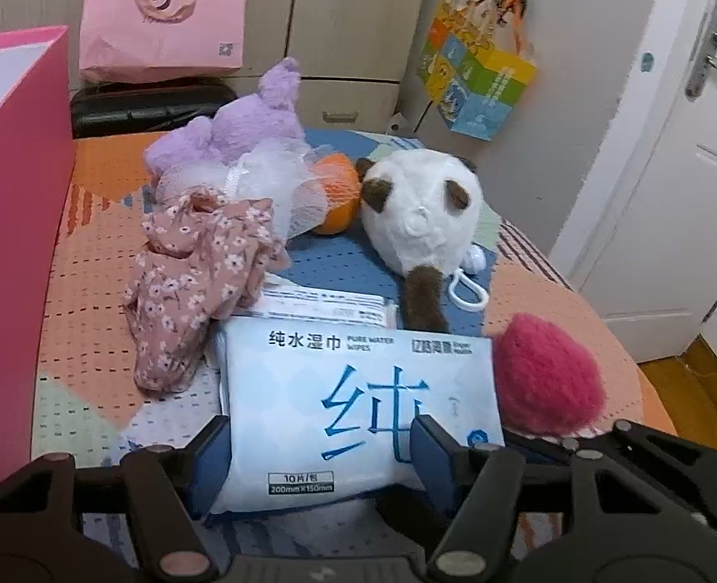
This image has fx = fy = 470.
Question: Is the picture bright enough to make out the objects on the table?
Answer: Yes, the indoor lighting is bright enough to see the objects on the table clearly.

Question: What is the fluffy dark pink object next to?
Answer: The packet of wipes

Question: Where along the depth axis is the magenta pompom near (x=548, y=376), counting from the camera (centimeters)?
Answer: 18.7 centimeters

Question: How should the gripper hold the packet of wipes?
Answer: Gently by its sides, without squeezing hard

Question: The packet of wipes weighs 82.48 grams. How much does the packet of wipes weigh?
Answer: The packet of wipes weighs 82.48 grams.

